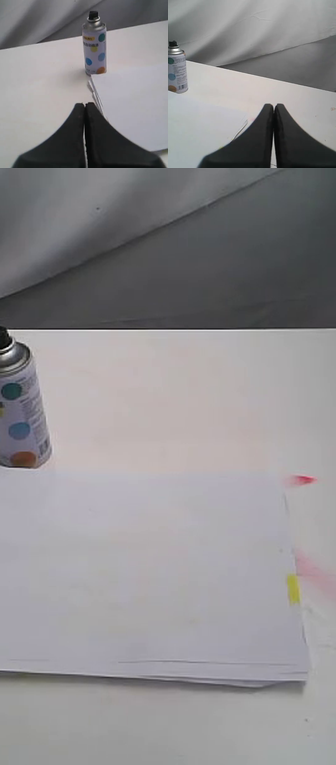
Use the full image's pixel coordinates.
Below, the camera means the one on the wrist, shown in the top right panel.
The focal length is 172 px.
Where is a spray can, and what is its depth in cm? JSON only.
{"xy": [175, 68], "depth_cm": 55.9}
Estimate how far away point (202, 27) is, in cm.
100.5
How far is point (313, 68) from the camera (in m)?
0.949
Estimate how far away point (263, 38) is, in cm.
94.1
